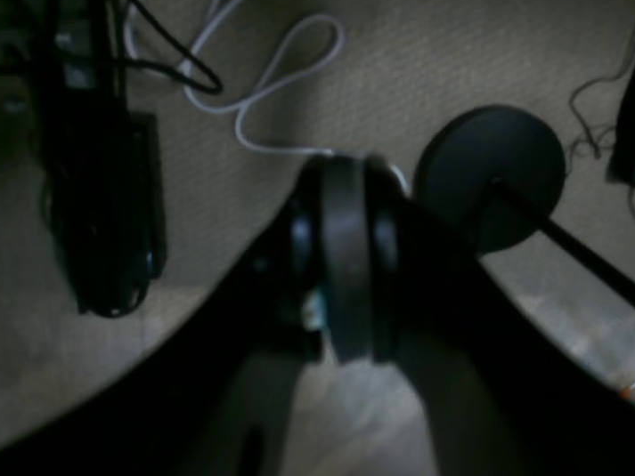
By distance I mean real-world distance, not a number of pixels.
(1) What is the Euclidean distance between the point at (61, 380) and the point at (337, 252)? No need to be exact.
Solution: 0.77m
(2) Of the point at (337, 252) and the point at (74, 328), which lies nearer to the camera?
Solution: The point at (337, 252)
(3) Estimate how far from the lens the point at (512, 157) is. No need to be exact.
Solution: 0.63m
(4) Tell me if the point at (490, 219) is beyond 1.4m from the camera.
Solution: Nope
(5) Can you tell how far the point at (334, 133) is from the camera? No need to be exact.
Solution: 0.60m
